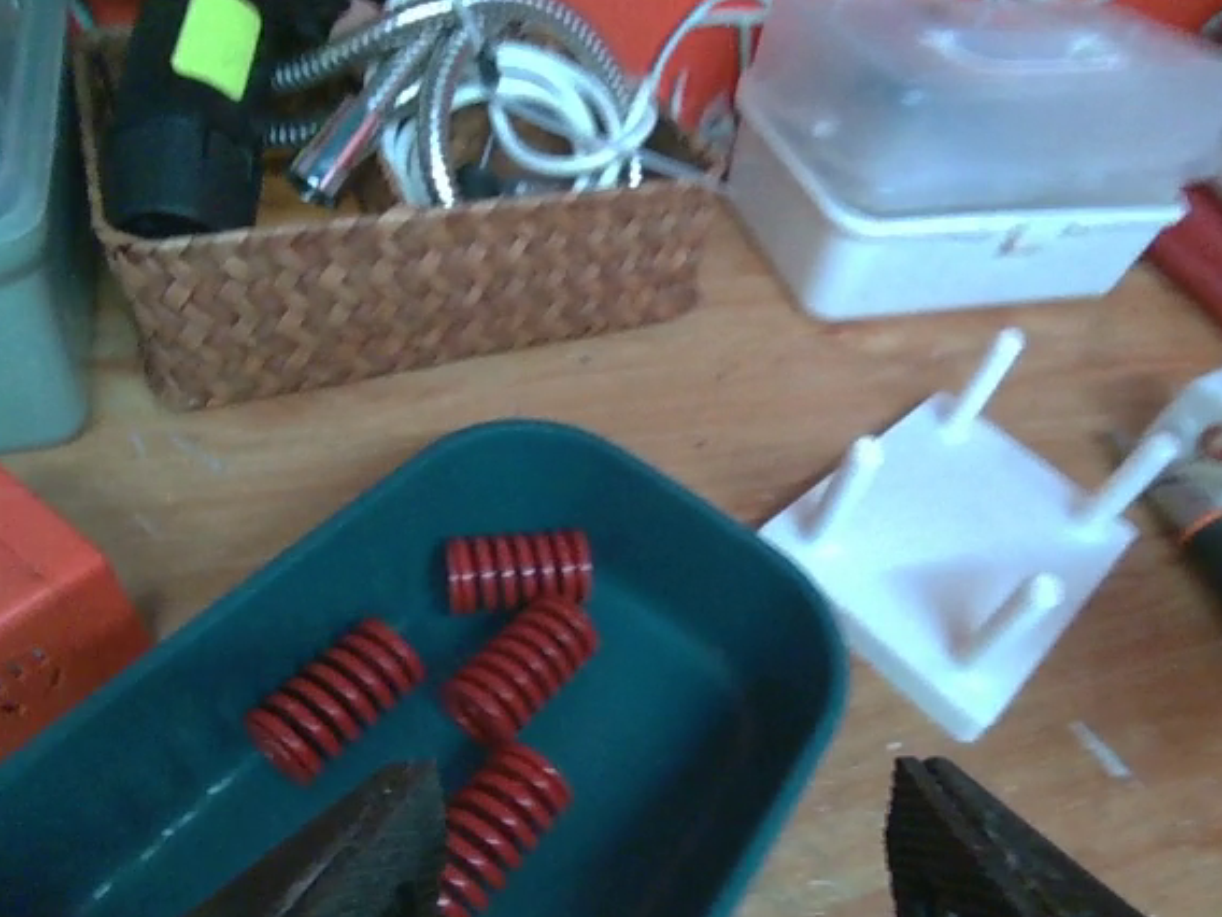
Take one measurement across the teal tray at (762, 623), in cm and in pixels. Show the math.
Physical span ≈ 21.0 cm
Edge pixels: (72, 714), (842, 714)
Apparent span = 842 - 72 = 770 px
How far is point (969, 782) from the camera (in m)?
0.08
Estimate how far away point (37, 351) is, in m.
0.29
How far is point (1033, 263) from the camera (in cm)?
51.1
